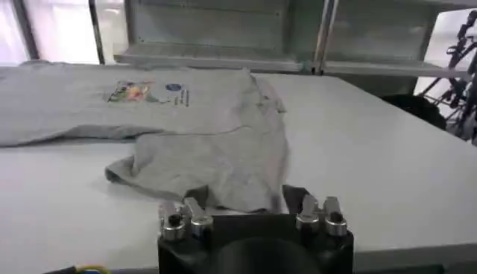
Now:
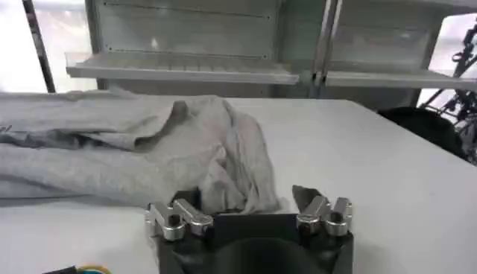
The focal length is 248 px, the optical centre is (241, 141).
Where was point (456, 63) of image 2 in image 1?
[450, 56]
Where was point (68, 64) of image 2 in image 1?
[114, 52]
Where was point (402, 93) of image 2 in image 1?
[399, 82]
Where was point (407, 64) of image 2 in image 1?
[404, 56]
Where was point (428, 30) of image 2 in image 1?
[425, 25]
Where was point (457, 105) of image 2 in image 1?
[453, 95]
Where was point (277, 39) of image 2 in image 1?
[285, 33]
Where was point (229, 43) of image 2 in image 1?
[244, 36]
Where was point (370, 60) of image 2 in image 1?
[370, 52]
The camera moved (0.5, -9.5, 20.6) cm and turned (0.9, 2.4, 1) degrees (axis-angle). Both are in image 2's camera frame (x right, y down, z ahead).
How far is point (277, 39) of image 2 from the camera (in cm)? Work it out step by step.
Same point in image 1: (285, 33)
Lens distortion: small
Corrected for the turn = (285, 33) rotated by (-0.9, -2.4, -1) degrees = (272, 38)
Shift in x = 272 - 277 = -5 px, too small to triangulate
Depth by eye ≈ 131.9 cm
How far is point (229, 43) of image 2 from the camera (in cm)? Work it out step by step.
Same point in image 1: (244, 36)
Lens distortion: small
Corrected for the turn = (244, 36) rotated by (-0.9, -2.4, -1) degrees = (232, 41)
Shift in x = 232 - 229 = 3 px, too small to triangulate
Depth by eye ≈ 130.8 cm
